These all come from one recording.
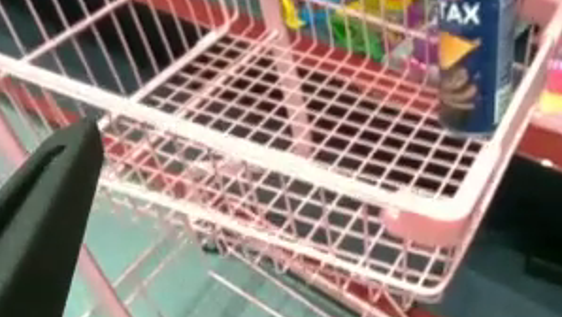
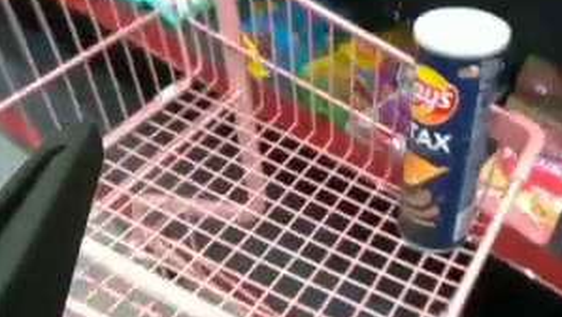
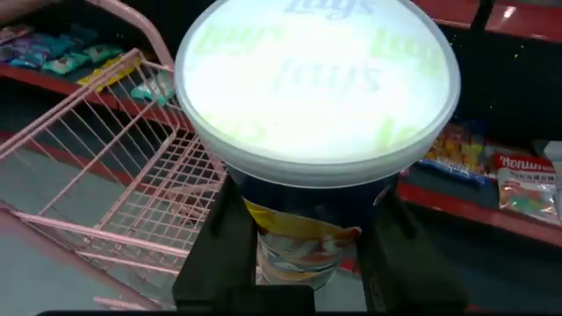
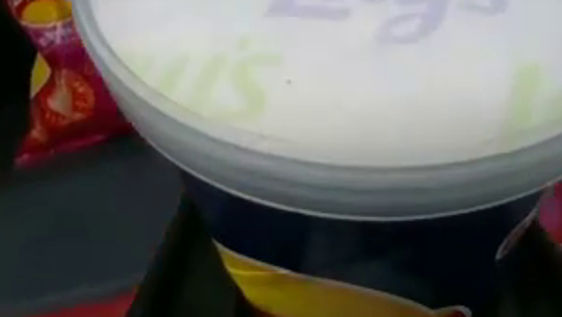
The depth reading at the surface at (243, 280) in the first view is 114.5 cm.
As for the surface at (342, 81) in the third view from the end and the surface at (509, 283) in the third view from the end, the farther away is the surface at (509, 283) in the third view from the end.
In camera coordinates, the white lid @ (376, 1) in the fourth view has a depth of 6.1 cm.
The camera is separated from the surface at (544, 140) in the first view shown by 72.0 cm.
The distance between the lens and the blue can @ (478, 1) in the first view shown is 48.7 cm.
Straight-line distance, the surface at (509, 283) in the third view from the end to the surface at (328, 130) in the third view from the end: 47.1 cm.
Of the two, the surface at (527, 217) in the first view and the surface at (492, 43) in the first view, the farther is the surface at (527, 217) in the first view.
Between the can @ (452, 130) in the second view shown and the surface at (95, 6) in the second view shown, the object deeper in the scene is the surface at (95, 6) in the second view shown.
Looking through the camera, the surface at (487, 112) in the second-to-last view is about 79.5 cm away.
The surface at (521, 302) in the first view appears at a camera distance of 99.5 cm.
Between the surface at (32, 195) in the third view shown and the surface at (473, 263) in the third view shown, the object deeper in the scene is the surface at (32, 195) in the third view shown.
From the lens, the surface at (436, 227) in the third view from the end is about 53.2 cm away.
